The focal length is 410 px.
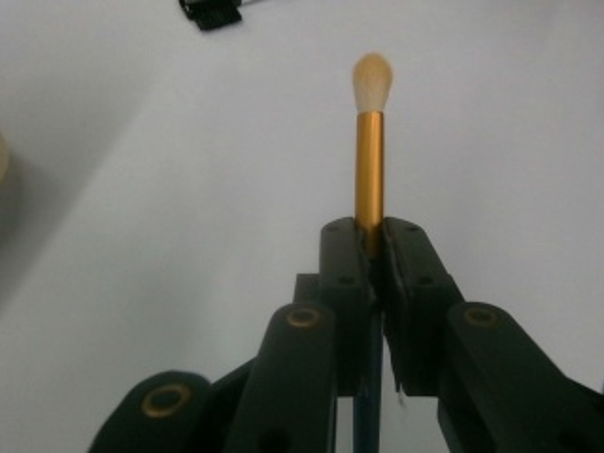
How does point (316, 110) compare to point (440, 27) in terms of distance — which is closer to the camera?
point (316, 110)

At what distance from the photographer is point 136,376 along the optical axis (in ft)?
0.495

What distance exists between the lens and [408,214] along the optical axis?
191 mm

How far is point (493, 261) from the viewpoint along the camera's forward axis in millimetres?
190

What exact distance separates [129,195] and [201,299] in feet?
0.173

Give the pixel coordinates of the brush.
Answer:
[369,142]

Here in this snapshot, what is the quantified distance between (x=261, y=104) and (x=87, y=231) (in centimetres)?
9.4

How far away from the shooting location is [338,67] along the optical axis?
21.3 centimetres

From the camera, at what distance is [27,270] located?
0.516ft

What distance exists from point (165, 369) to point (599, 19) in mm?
339

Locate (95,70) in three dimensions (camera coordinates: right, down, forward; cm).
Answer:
(-9.3, -7.0, 19.0)

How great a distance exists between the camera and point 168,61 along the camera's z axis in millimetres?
197

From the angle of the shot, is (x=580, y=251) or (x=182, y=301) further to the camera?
(x=580, y=251)

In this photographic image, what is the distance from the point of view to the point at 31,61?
7.33 inches

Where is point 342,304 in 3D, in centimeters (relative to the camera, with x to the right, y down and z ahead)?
(0.7, 1.3, 6.9)

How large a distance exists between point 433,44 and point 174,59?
0.142m

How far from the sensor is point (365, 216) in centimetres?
9.2

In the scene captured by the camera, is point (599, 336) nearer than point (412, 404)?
No
